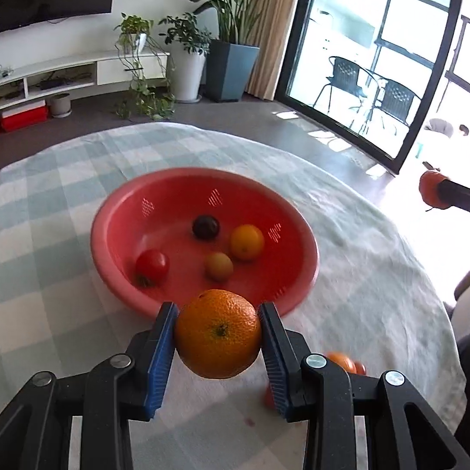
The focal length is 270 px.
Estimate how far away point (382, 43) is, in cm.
162.3
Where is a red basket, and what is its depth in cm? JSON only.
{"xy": [151, 211], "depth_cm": 27.9}
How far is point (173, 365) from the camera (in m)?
0.196
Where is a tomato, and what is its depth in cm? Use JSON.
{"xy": [151, 264], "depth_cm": 23.0}
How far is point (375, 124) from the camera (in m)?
2.001
